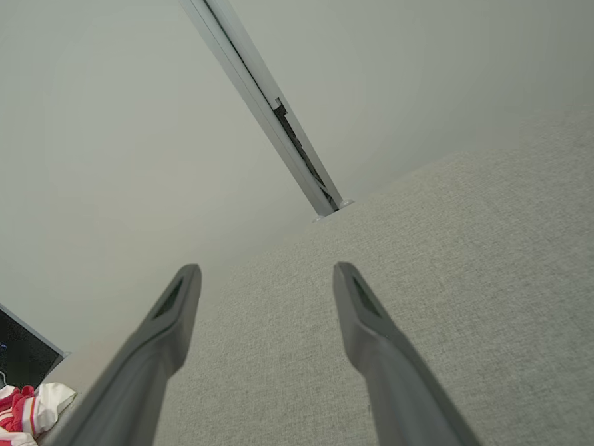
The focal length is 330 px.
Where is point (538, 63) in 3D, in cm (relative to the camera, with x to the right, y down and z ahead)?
(36.6, -24.3, 51.9)

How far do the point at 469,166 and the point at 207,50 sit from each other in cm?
41.9

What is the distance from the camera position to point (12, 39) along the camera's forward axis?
1.593 feet

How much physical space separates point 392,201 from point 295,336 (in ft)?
0.58

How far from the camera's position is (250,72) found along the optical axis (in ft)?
1.73

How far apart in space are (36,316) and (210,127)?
2.332 feet

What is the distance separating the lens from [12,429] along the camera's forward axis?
0.34 metres

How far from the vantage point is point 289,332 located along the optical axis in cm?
28.2

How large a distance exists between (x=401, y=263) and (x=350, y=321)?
20.1 cm

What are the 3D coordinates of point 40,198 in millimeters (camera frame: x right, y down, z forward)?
(-539, -51, 628)

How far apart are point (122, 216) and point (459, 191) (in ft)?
2.00

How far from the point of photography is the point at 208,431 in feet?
0.80

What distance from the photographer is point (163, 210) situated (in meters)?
0.64

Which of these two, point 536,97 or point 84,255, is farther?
point 84,255

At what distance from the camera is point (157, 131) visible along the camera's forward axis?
56.7 centimetres

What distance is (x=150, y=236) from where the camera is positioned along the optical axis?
66.9 centimetres

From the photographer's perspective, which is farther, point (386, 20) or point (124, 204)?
point (124, 204)

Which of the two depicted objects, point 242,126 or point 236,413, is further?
point 242,126

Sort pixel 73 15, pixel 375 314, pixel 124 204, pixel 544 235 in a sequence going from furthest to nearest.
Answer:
pixel 124 204 > pixel 73 15 > pixel 544 235 > pixel 375 314

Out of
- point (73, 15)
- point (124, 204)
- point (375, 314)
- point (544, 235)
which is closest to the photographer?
point (375, 314)

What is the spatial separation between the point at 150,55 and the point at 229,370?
0.50 metres

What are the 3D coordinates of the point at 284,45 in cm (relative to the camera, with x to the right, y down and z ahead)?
(-2.1, -27.8, 50.7)

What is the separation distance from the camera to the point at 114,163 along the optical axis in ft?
1.95
